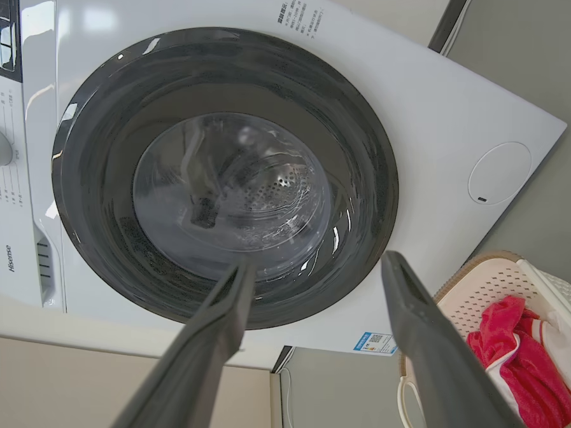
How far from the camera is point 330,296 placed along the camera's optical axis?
59.2 centimetres

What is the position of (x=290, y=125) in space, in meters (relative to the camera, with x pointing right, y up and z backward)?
(0.008, 0.122, -0.444)

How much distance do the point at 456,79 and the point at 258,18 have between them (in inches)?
10.96

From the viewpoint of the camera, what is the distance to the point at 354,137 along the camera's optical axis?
0.45 m

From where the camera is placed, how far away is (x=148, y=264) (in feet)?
1.84

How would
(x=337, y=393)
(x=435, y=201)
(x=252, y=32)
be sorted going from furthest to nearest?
1. (x=337, y=393)
2. (x=435, y=201)
3. (x=252, y=32)

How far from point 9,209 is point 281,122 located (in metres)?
0.46

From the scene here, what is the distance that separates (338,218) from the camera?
20.78 inches

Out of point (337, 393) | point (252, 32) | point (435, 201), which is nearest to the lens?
point (252, 32)

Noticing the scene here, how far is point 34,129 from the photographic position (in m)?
0.46

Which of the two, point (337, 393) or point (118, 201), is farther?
point (337, 393)

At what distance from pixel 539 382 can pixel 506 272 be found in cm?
15.3

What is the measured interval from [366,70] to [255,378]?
70.41 inches

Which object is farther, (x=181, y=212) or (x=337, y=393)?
(x=337, y=393)

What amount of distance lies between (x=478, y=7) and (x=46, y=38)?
101.5 cm

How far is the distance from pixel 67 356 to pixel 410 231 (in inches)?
68.02

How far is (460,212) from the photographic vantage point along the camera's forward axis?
1.794 feet

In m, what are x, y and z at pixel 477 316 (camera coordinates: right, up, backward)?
(0.339, -0.181, -0.509)

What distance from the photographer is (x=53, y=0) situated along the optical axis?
388 mm

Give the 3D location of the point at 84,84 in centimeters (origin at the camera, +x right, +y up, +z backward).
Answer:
(-23.9, 15.5, -40.1)

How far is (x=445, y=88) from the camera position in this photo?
434mm

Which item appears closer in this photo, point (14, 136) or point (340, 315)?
point (14, 136)

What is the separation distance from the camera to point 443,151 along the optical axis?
48.4 cm
